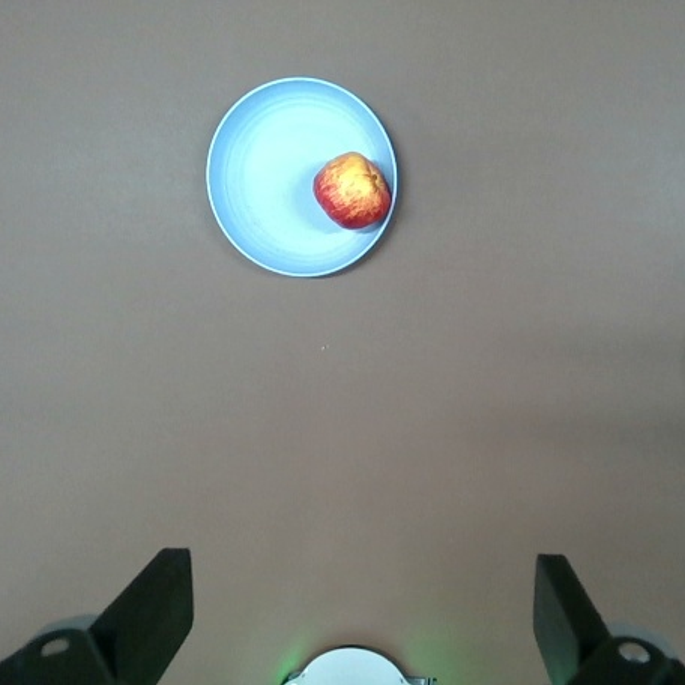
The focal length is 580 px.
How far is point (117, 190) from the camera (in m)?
0.631
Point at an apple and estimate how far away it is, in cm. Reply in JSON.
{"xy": [352, 188], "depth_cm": 55.3}
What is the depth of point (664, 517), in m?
0.696
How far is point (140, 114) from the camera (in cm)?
61.5
